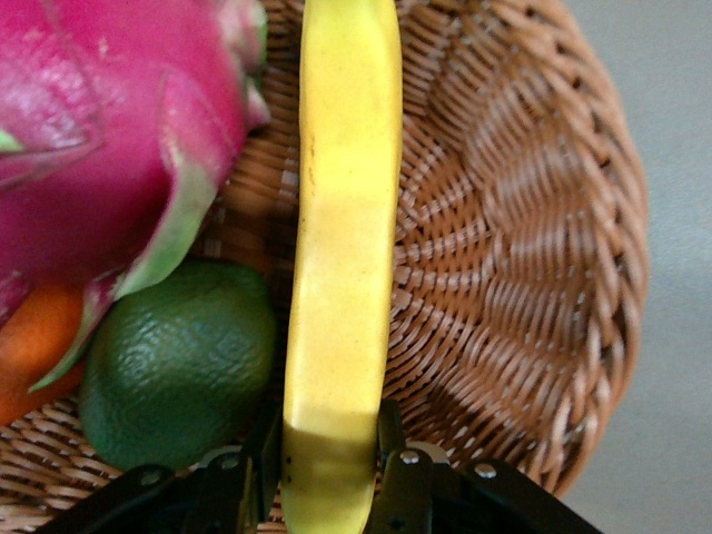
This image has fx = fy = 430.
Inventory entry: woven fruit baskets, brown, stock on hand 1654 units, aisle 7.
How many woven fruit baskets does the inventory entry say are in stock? The entry lists 1654 units in stock.
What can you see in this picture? A dragon fruit, a banana, a dark green fruit and part of an orange one are in view with a woven basket and black gripper fingers.
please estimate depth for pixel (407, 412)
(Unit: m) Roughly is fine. 0.19 m
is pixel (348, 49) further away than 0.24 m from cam No
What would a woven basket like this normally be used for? Holding or carrying things
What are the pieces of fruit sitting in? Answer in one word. Basket
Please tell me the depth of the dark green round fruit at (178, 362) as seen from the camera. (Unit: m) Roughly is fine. 0.15 m
